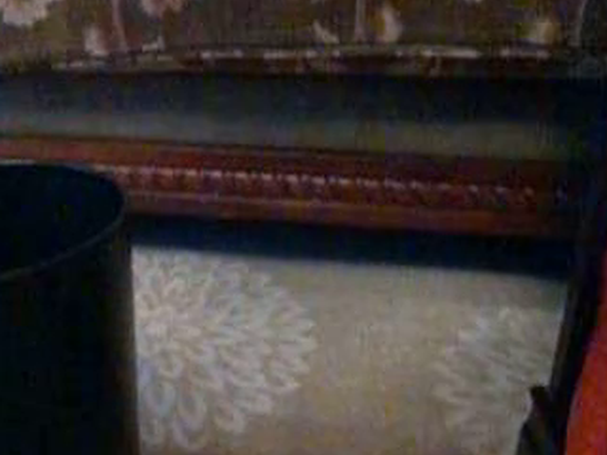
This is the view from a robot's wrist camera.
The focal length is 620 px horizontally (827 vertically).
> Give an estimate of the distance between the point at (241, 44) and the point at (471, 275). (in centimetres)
46.9
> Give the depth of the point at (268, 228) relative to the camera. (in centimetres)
114.5
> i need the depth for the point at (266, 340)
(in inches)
33.6
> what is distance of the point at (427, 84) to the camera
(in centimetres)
93.0
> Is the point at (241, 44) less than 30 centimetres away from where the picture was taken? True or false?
False
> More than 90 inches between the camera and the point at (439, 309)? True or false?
False
